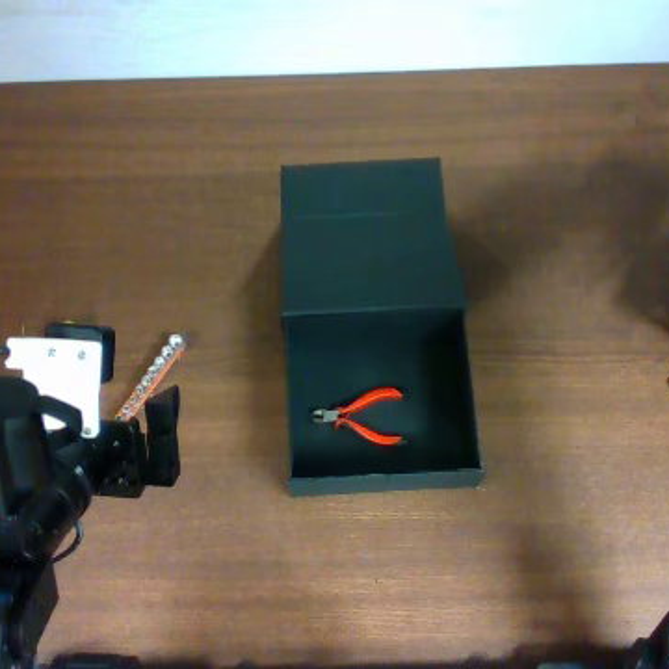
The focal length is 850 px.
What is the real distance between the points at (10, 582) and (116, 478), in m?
0.161
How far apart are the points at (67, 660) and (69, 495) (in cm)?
23.0
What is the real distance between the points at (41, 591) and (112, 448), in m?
0.137
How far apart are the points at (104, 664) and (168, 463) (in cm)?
20.4
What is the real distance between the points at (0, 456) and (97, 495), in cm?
15.5
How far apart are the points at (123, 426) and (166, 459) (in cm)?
4.9
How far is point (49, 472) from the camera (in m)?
0.522
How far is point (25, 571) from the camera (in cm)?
47.5
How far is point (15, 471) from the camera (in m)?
0.495
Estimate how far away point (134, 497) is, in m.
0.619
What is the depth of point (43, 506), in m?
0.532
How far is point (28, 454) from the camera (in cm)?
49.9
